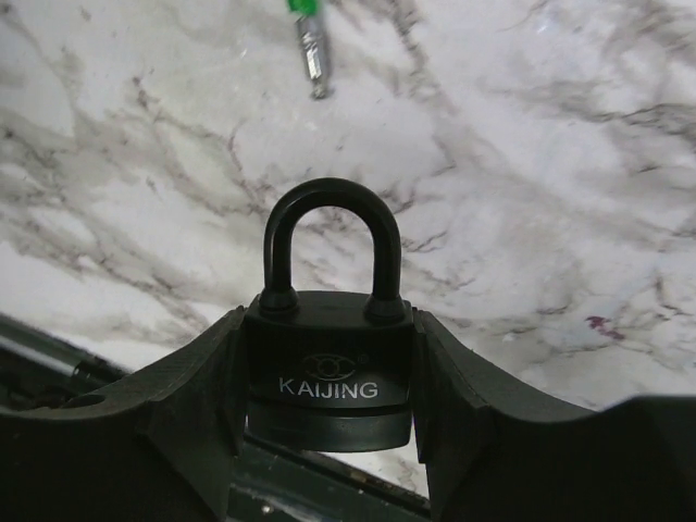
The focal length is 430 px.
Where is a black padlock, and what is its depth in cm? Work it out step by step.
Location: (330, 352)
Opposite edges: (329, 178), (329, 450)
Span in the image = 450 − 178 = 272 px
True span ≈ 8.3 cm
Distance from the camera = focal length × true span / span in the image = 430 × 8.3 / 272 = 13.1 cm
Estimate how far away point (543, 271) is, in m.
0.220
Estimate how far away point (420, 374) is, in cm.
11.9
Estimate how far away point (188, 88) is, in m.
0.204
